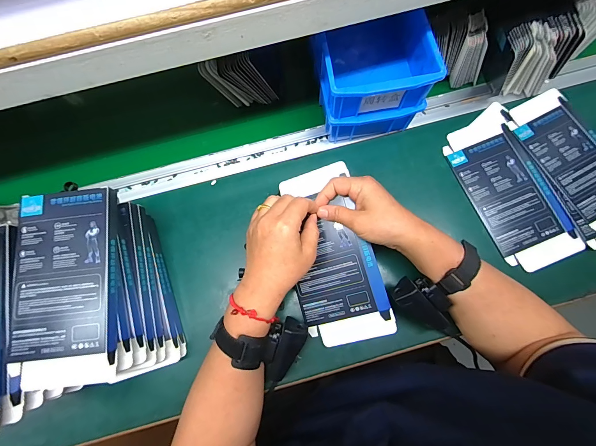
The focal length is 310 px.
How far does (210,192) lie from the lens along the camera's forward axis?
17.80 inches

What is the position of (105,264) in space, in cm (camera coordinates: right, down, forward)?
(-19.3, 4.1, 30.7)

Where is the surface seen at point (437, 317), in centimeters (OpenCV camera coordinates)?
(16.3, 11.1, 36.3)

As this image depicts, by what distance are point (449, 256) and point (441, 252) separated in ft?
0.033

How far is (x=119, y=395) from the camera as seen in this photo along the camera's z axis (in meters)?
0.389

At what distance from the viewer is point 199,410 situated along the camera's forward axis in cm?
32.9

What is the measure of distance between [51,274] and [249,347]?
21.2 cm

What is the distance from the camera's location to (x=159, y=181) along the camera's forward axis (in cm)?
47.4

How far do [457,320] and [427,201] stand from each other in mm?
171

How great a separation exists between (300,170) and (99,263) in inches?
11.13

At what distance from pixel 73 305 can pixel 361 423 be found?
0.982 ft

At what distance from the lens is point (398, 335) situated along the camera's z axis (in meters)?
0.404

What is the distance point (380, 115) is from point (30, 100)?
0.389 metres

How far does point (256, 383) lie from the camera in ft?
1.135

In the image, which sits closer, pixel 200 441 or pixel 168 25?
pixel 168 25

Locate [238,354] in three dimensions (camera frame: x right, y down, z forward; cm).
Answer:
(-6.3, 14.0, 32.7)

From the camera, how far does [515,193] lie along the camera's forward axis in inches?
17.51

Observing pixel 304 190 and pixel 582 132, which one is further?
pixel 582 132

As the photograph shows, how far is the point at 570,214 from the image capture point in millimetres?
432

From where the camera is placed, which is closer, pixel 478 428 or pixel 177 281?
pixel 478 428

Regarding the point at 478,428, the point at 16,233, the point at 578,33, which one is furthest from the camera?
the point at 578,33

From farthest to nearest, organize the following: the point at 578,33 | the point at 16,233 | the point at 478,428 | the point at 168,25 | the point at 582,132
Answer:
the point at 582,132
the point at 578,33
the point at 16,233
the point at 168,25
the point at 478,428

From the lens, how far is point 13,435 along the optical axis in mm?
376
